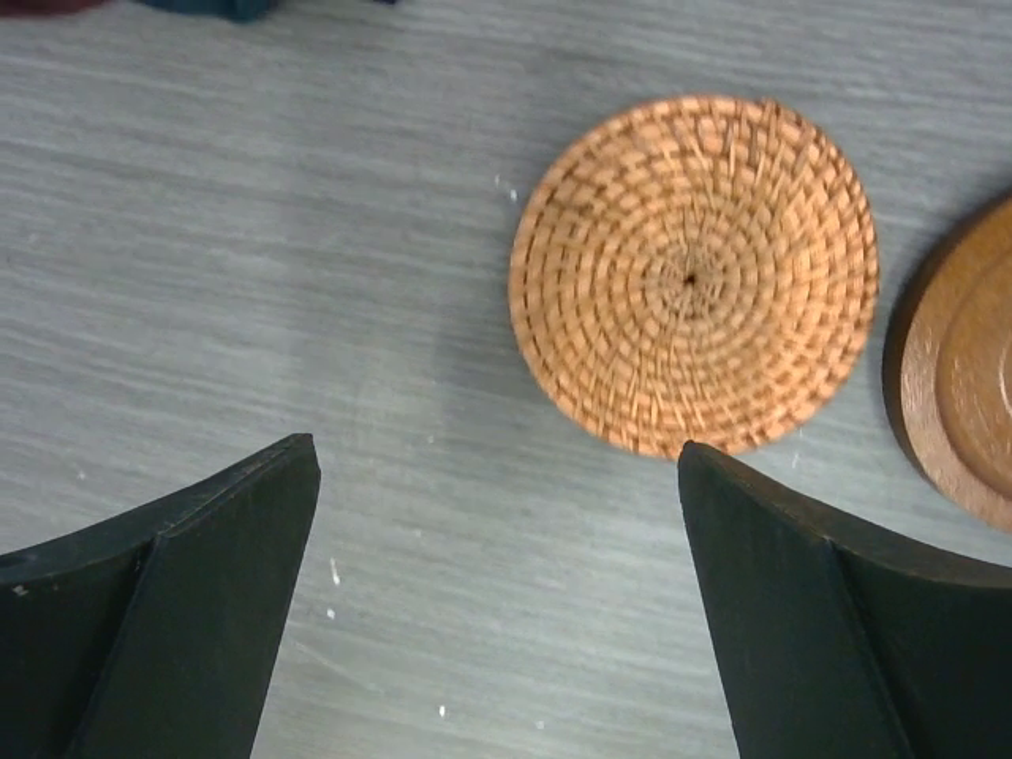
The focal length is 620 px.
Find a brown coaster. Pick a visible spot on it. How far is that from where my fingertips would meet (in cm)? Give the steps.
Where the fingertips would meet: pixel (496, 452), depth ≈ 14.9 cm
Brown coaster: pixel (693, 268), depth ≈ 17.9 cm
Ahead = object depth - fingertip depth = 17.9 - 14.9 = 3.0 cm
Right of the fingertips ≈ 5.6 cm
Down from the fingertips ≈ -5.0 cm
Total distance = √(ahead² + right² + down²) = √(3.0² + 5.6² + (-5.0)²) = 8.1 cm
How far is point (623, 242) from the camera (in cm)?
18.1
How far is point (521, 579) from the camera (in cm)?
21.4
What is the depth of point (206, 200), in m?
0.20
